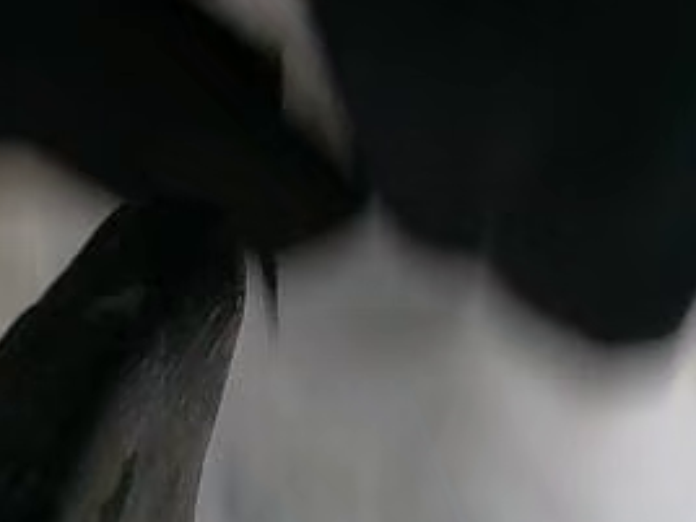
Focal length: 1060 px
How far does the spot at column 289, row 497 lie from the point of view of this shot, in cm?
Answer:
68.4cm
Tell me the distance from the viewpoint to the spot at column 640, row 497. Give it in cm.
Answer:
64.5cm
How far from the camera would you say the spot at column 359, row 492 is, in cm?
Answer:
67.6cm
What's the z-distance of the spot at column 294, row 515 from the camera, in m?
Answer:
0.681m
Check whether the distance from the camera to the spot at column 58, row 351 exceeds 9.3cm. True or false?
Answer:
false
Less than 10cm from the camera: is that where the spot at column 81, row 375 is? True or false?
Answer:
true
